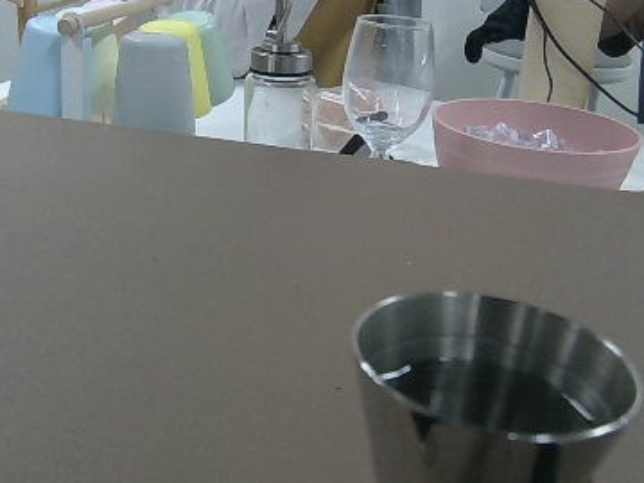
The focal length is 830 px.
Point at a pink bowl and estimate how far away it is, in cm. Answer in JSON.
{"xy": [596, 169], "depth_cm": 71.6}
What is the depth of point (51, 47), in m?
0.704
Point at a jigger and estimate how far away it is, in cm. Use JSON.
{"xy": [497, 403], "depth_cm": 15.6}
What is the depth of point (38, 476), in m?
0.274
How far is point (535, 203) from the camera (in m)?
0.561
